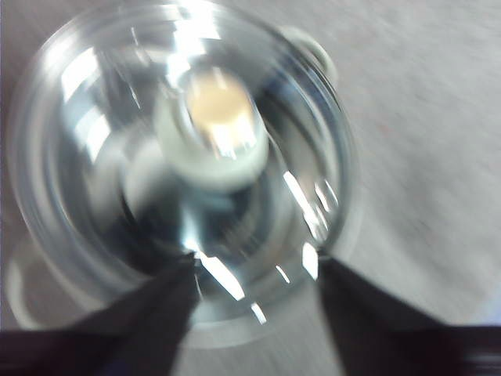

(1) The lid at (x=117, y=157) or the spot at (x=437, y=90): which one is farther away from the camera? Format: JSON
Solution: {"result": "spot at (x=437, y=90)"}
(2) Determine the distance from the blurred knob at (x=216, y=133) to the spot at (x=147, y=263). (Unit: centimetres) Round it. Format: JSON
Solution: {"result_cm": 14}
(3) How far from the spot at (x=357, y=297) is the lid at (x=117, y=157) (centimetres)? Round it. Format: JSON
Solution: {"result_cm": 25}
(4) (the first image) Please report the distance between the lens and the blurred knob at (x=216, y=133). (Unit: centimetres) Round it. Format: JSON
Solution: {"result_cm": 20}
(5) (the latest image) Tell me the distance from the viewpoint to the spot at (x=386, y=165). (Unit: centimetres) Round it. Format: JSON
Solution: {"result_cm": 48}
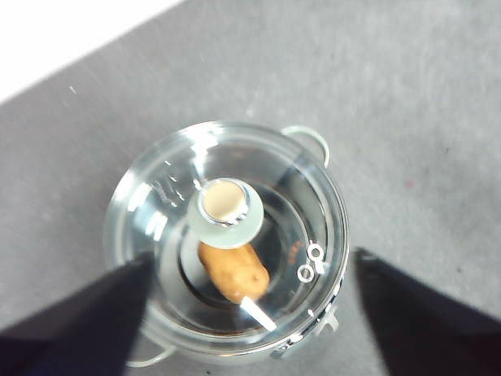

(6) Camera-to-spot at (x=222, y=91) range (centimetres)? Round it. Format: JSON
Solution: {"result_cm": 63}
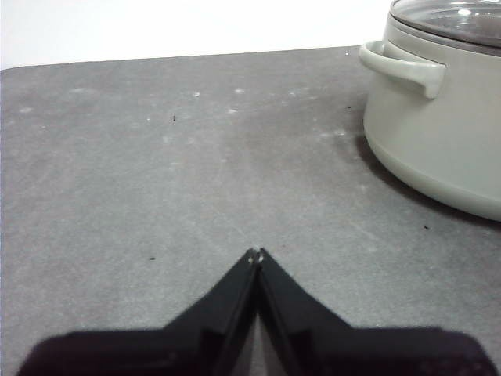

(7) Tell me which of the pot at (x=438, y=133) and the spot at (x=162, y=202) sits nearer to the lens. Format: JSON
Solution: {"result": "pot at (x=438, y=133)"}
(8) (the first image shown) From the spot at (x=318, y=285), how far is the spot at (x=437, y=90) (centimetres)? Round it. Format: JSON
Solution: {"result_cm": 52}
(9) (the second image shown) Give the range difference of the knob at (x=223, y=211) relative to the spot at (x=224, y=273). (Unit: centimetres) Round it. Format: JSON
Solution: {"result_cm": -7}
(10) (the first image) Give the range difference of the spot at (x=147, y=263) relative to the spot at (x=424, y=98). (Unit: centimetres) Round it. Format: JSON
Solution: {"result_cm": -25}
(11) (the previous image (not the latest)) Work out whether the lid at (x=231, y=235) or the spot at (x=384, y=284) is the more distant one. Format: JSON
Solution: {"result": "lid at (x=231, y=235)"}
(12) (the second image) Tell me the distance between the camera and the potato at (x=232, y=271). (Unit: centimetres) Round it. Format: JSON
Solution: {"result_cm": 40}
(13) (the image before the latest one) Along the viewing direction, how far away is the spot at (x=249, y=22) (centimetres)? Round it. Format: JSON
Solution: {"result_cm": 70}
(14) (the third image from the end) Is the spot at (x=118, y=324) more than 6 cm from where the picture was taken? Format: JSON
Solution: {"result": true}
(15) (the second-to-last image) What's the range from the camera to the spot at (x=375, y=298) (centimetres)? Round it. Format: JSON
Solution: {"result_cm": 11}
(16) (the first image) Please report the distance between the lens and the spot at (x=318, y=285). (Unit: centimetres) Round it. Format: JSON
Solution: {"result_cm": 12}
